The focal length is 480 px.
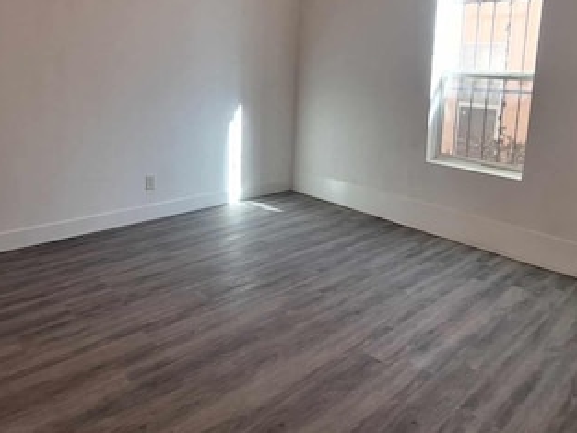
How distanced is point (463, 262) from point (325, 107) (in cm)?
210

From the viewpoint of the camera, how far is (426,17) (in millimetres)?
3658

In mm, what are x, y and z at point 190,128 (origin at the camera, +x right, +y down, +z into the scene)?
(-863, -835, 4294)

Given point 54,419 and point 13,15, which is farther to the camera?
point 13,15

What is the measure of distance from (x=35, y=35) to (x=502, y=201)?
3553mm

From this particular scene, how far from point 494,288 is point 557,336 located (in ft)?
1.78

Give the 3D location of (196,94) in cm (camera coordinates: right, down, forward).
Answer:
(-81, -113, 423)

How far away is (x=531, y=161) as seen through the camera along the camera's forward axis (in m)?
3.27

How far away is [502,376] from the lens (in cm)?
225

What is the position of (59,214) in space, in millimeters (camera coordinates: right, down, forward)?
(-1702, -61, 3767)

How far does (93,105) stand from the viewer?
3683 millimetres

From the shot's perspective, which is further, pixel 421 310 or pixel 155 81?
pixel 155 81

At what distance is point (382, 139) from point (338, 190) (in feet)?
2.52

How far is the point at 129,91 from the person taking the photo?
12.6 feet

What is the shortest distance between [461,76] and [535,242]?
55.6 inches

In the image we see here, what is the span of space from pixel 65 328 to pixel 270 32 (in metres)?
3.24

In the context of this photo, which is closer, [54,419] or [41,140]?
[54,419]

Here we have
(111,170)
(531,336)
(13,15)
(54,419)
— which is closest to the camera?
(54,419)

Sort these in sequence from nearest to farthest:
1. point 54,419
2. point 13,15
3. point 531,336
point 54,419 < point 531,336 < point 13,15

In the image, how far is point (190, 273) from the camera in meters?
3.23

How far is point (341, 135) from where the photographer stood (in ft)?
15.1

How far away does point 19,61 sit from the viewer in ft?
10.8

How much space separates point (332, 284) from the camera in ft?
10.2
